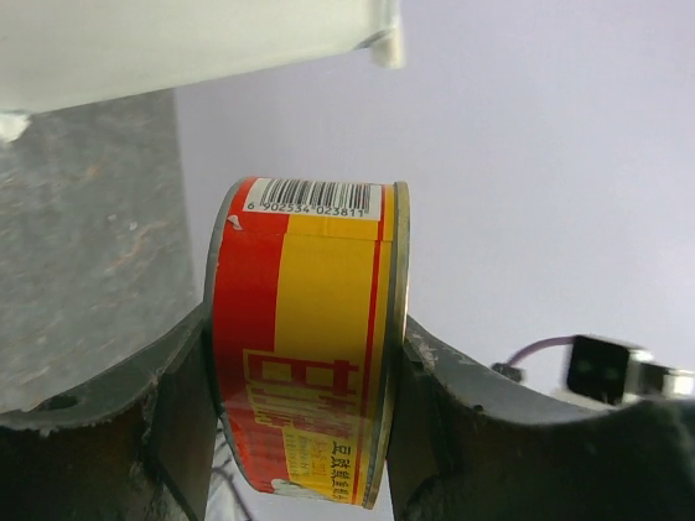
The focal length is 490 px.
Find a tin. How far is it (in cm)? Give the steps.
Position in the image: (307, 274)
Edges: (209, 338), (401, 345)
Span in pixels = √((401 - 209)² + (345 - 338)²) = 192 px
Physical span ≈ 4.2 cm
Depth = focal length × physical span / span in pixels = 490 × 4.2 / 192 = 10.7 cm
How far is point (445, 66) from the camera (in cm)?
76.8
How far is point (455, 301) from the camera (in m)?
0.74
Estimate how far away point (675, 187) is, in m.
0.71
